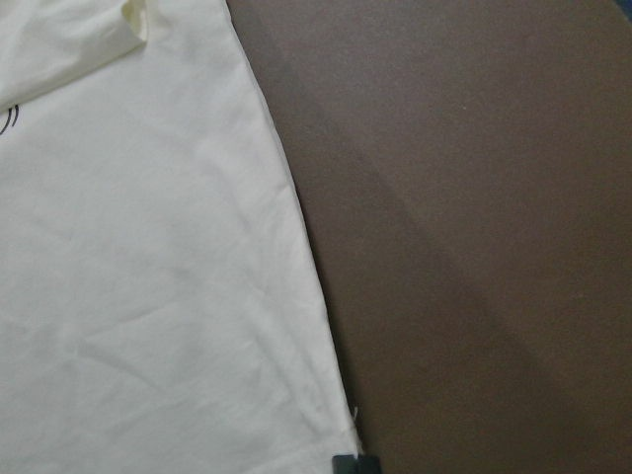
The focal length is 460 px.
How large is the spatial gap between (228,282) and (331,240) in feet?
0.19

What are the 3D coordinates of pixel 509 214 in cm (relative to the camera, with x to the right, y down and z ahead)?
(9.0, -1.0, 21.4)

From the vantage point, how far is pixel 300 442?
216 millimetres

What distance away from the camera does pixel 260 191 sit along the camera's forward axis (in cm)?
24.3

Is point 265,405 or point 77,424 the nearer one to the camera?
point 265,405

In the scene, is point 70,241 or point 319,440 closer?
point 319,440

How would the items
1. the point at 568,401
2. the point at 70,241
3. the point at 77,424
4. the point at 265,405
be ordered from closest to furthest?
the point at 568,401 → the point at 265,405 → the point at 77,424 → the point at 70,241

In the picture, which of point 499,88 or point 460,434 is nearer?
point 460,434

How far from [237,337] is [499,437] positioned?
0.13 metres

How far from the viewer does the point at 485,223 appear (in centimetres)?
21.5

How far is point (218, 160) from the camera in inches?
9.90

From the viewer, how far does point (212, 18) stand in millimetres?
266

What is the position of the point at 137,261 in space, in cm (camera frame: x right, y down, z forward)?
(-9.9, 1.4, 25.3)

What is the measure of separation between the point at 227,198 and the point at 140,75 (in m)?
0.10

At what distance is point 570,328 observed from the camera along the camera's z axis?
199 mm

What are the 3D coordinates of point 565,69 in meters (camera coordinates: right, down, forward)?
(0.119, -0.080, 0.219)

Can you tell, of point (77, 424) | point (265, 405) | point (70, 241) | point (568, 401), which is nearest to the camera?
point (568, 401)

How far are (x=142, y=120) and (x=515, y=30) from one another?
0.683 feet

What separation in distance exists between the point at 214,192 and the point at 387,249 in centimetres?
9.9

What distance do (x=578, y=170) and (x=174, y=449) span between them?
0.24 m

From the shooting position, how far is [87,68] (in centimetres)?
28.0

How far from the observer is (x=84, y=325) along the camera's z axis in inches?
9.99

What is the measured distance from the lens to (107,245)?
0.26 meters
